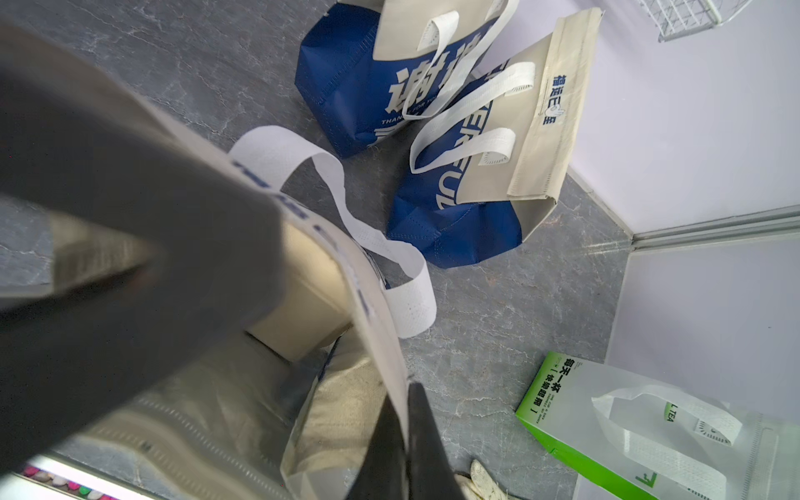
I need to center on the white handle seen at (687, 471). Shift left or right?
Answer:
Right.
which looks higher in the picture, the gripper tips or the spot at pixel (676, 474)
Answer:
The gripper tips.
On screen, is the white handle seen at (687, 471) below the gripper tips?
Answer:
Yes.
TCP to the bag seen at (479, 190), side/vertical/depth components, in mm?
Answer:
Right 66 mm, up 17 mm, forward 177 mm.
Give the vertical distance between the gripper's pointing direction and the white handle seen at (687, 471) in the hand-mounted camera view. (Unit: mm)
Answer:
Down 237 mm.
